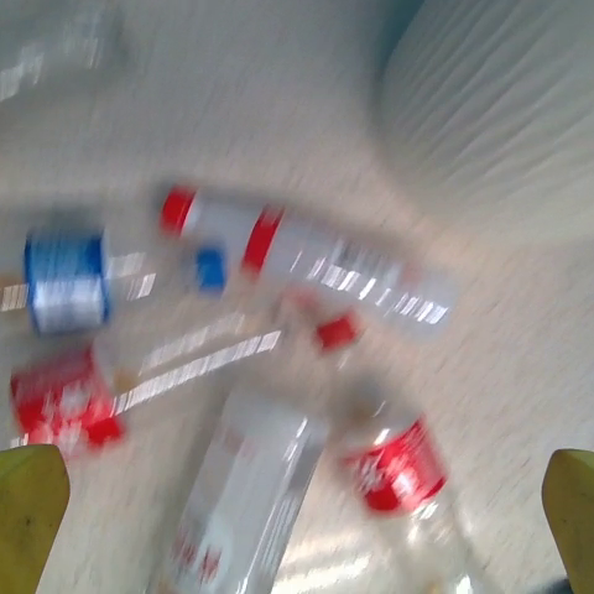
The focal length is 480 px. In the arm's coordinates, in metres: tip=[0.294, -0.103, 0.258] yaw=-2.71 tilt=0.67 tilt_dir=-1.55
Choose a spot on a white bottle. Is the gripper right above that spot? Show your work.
White bottle: at (285, 246)
Spot straight below the gripper: (196, 394)
Error right in the picture ≈ 0.050 m
Error up in the picture ≈ 0.097 m
Picture right, in the arm's axes = (cos(yaw), sin(yaw)) = (cos(-2.71), sin(-2.71)) = (-0.908, -0.418)
Picture up, in the arm's axes = (-sin(yaw), cos(yaw)) = (0.418, -0.908)
Move = error right · picture right + error up · picture up = 0.050 · (-0.908, -0.418) + 0.097 · (0.418, -0.908) = (-0.005, -0.109) m
Target = tip + move = (0.294, -0.103) + (-0.005, -0.109) = (0.289, -0.212) m
Distance to move = √((-0.005)² + (-0.109)²) = 0.109 m
Lined up (within 0.02 m)? 0.109 ≥ 0.02, so no
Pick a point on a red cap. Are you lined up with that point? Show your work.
Red cap: at (180, 198)
Spot straight below the gripper: (196, 394)
Error right in the picture ≈ -0.017 m
Error up in the picture ≈ 0.131 m
Picture right, in the arm's axes = (cos(yaw), sin(yaw)) = (cos(-2.71), sin(-2.71)) = (-0.908, -0.418)
Picture up, in the arm's axes = (-sin(yaw), cos(yaw)) = (0.418, -0.908)
Move = error right · picture right + error up · picture up = -0.017 · (-0.908, -0.418) + 0.131 · (0.418, -0.908) = (0.070, -0.112) m
Target = tip + move = (0.294, -0.103) + (0.070, -0.112) = (0.364, -0.215) m
Distance to move = √(0.070² + (-0.112)²) = 0.132 m
Lined up (within 0.02 m)? 0.132 ≥ 0.02, so no
